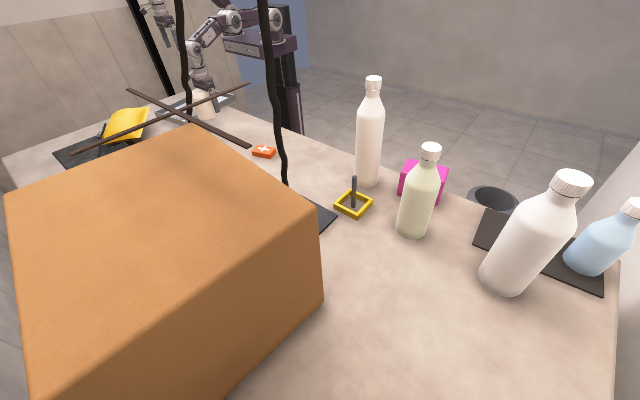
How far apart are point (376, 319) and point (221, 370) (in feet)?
1.16

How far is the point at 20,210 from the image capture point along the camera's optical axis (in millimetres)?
492

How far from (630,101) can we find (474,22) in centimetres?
171.6

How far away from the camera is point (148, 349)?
0.34 meters

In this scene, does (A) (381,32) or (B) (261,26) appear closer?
(B) (261,26)

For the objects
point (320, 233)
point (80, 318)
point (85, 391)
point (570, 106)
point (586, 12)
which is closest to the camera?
point (85, 391)

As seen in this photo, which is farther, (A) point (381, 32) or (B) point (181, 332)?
(A) point (381, 32)

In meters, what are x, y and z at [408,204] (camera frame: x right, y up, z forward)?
(0.240, -0.012, 0.739)

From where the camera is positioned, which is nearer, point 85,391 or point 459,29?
point 85,391

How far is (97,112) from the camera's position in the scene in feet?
7.36

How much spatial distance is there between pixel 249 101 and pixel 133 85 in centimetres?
181.4

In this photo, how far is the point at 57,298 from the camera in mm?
358

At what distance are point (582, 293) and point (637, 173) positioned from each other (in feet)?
3.16

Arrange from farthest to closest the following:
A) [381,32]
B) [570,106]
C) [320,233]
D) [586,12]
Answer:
[381,32]
[570,106]
[586,12]
[320,233]

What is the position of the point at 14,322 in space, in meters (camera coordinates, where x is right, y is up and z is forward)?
(-0.968, -0.388, 0.864)

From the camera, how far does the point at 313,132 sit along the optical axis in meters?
3.25

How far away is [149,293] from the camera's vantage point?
1.170 feet

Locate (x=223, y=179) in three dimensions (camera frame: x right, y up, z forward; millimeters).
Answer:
(-187, 40, 529)

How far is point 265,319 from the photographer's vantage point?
516mm

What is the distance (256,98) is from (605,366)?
427.4 centimetres

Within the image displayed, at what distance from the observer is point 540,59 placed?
114.91 inches

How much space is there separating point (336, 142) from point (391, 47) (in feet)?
6.20

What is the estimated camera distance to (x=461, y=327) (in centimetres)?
63.1
